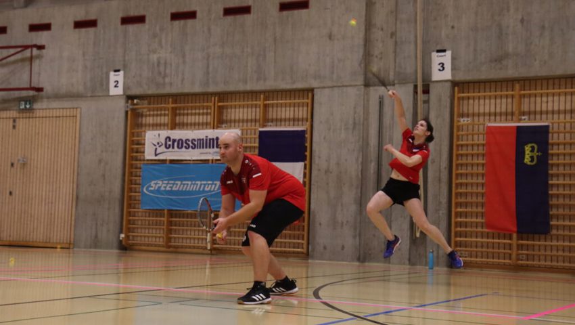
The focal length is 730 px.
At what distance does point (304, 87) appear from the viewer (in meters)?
15.8

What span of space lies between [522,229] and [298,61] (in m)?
5.88

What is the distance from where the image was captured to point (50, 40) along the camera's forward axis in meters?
18.6

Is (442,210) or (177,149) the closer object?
(442,210)

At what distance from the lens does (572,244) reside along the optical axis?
43.7ft

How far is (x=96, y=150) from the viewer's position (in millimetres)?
18000

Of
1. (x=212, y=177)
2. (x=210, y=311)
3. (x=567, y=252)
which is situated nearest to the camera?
(x=210, y=311)

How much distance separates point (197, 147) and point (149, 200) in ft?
5.95

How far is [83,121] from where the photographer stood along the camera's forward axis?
59.5 ft

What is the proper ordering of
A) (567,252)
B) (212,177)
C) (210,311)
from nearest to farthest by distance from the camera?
(210,311) → (567,252) → (212,177)

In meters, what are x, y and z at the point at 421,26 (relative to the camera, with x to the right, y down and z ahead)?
(2.63, -2.65, 14.19)

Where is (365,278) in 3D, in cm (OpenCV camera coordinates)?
(115, 170, 1066)

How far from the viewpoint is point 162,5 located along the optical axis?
57.2 ft

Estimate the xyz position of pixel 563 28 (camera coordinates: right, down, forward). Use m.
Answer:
(5.16, -2.52, 13.59)

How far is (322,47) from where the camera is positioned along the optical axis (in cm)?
1571

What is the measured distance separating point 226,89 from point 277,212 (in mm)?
9802

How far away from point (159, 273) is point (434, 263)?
6.14m

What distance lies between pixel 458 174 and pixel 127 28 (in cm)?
878

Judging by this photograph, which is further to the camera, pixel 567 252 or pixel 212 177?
pixel 212 177

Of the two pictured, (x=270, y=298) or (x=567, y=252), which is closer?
(x=270, y=298)

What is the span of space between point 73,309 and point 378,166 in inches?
381

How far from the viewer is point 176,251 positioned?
1717 centimetres

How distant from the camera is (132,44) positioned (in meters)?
17.7
